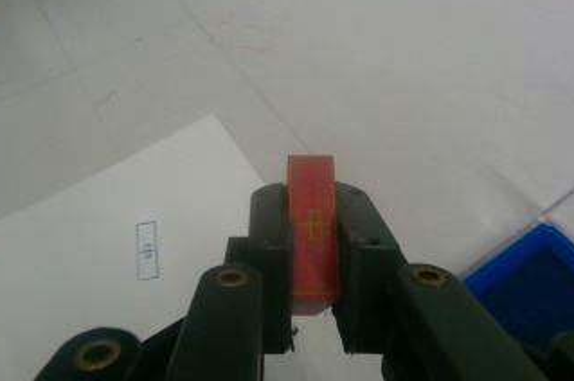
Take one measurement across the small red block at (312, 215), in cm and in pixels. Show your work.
True size: about 3.8 cm
Endpoints: (309, 154), (317, 314)
Size in pixels = sqrt((317 - 309)^2 + (314 - 154)^2) = 160 px
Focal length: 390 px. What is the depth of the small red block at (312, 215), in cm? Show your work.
Depth = focal length * true size / size in pixels = 390 * 3.8 / 160 = 9.3 cm
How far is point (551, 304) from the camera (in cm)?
15.4
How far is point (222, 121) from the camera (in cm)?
23.2
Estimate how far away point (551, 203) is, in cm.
19.2
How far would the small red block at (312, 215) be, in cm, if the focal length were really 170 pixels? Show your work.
Depth = focal length * true size / size in pixels = 170 * 3.8 / 160 = 4.0 cm
